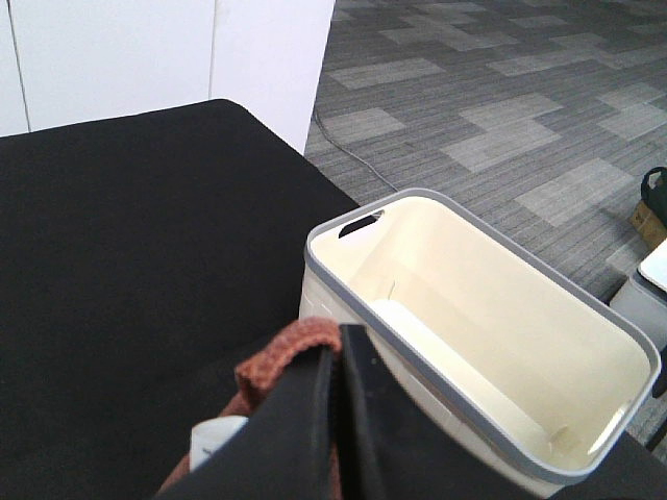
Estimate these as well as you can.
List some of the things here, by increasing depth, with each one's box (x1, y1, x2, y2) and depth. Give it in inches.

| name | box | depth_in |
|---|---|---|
| white plastic bin | [300, 190, 660, 498] | 26.7 |
| black bag | [641, 167, 667, 226] | 95.0 |

